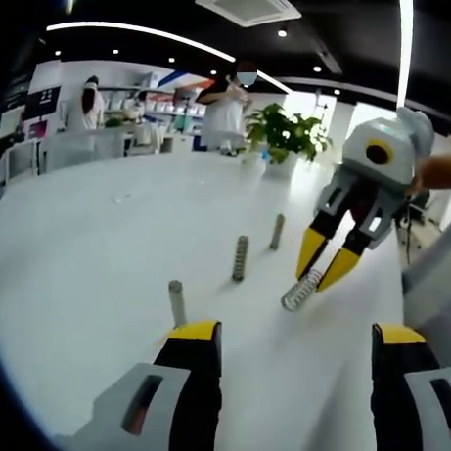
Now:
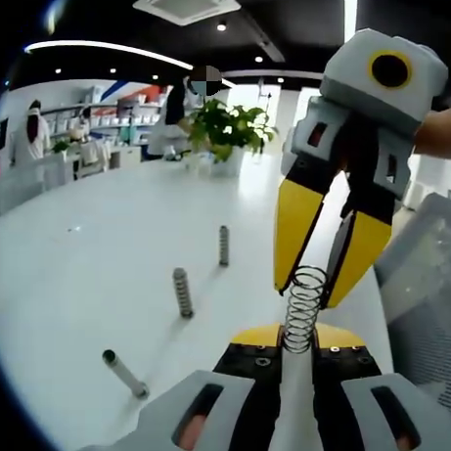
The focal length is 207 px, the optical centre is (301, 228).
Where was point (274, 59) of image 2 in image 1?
[332, 70]
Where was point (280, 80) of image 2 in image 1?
[336, 92]
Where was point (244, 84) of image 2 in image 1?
[301, 92]
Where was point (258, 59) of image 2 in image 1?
[317, 68]
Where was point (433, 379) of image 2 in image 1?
hidden
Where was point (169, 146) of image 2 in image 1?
[226, 140]
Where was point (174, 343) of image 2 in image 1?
[221, 298]
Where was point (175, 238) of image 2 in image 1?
[231, 220]
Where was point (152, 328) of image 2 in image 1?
[203, 283]
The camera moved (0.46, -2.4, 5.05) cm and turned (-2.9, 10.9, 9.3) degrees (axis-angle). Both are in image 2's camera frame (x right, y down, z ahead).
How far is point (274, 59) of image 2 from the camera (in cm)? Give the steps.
Match in image 1: (332, 70)
Lens distortion: too large to triangulate
Depth by eye ≈ 341.9 cm
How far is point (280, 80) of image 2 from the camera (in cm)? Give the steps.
Match in image 1: (336, 92)
Lens distortion: too large to triangulate
Depth by eye ≈ 421.8 cm
